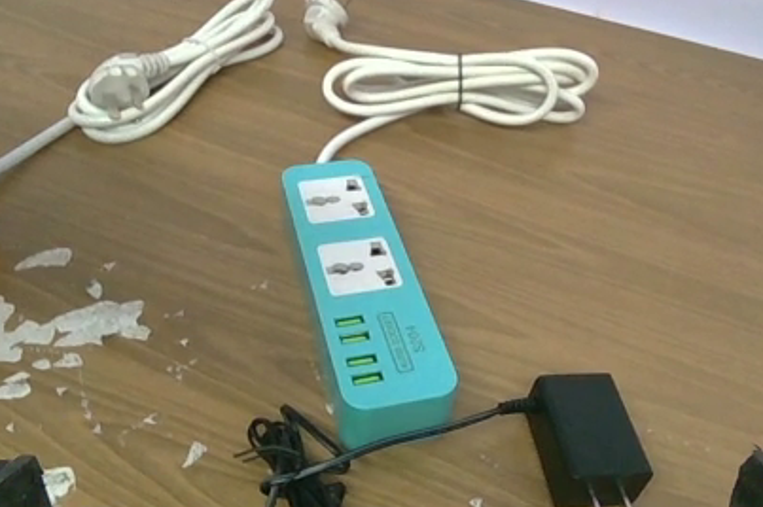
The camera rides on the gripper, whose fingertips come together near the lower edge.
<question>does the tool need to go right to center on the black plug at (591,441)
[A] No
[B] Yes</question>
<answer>[B]</answer>
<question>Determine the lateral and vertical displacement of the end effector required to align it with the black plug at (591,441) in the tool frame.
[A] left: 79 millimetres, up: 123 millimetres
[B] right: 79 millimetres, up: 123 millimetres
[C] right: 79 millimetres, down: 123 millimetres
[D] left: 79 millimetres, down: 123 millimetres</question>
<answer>[C]</answer>
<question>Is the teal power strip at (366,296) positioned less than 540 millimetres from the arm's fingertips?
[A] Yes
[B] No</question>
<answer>[A]</answer>
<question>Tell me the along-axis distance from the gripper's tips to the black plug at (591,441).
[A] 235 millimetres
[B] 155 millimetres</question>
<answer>[B]</answer>
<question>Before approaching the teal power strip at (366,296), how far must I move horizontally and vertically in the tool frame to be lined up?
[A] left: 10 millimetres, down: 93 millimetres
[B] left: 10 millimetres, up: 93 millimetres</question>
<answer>[A]</answer>
